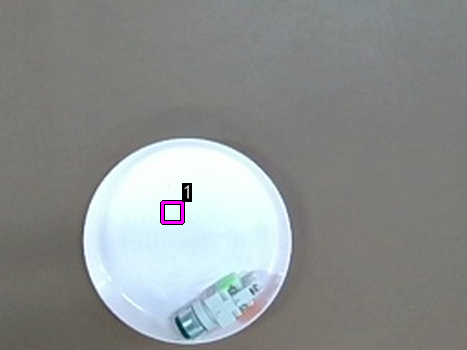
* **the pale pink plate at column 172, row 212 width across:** 19 cm
